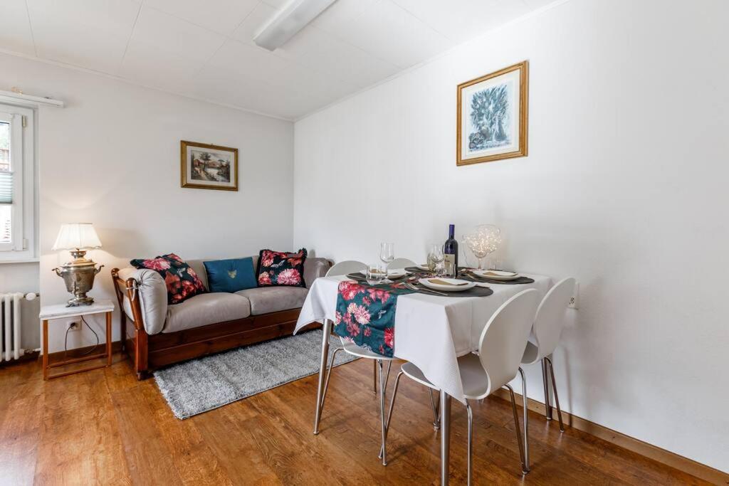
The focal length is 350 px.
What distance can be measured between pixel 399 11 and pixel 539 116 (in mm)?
1114

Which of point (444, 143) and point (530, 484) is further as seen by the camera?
point (444, 143)

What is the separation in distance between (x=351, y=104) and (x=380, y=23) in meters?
1.33

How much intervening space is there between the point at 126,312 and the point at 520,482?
10.4 ft

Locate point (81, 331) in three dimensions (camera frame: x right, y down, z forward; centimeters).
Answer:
(-256, 80, 313)

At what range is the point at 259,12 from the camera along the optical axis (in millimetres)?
2227

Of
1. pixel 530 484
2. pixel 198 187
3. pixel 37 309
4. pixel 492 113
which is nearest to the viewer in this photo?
pixel 530 484

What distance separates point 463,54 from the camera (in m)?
2.58

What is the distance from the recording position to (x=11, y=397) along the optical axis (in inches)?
91.4

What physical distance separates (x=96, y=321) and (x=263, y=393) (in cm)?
194

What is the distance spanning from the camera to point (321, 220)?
412 cm

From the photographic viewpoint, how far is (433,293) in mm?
1530

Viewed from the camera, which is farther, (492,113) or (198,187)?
(198,187)

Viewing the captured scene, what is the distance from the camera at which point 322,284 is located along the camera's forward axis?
74.0 inches

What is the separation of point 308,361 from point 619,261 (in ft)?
7.66

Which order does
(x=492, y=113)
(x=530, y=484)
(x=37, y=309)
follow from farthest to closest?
(x=37, y=309) > (x=492, y=113) > (x=530, y=484)

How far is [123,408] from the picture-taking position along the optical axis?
221cm

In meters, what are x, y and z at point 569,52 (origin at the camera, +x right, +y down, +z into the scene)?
(1.21, -1.13, 2.04)

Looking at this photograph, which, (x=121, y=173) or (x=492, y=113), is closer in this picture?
(x=492, y=113)

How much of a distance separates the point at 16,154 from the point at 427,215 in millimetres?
3528

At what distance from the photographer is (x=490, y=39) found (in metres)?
2.41

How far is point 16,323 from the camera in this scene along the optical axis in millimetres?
2795

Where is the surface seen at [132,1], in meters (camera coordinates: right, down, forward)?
(-1.42, -1.48, 2.12)
